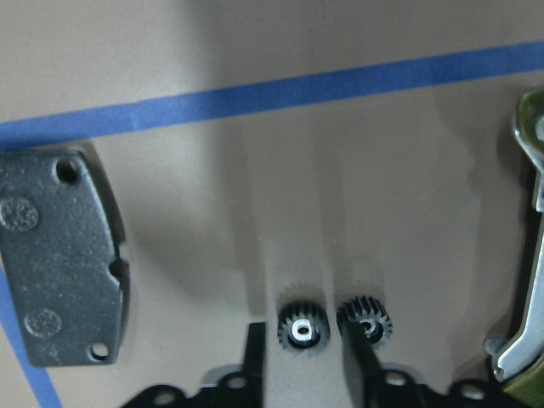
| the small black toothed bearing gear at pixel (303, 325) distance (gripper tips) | 0.4in |
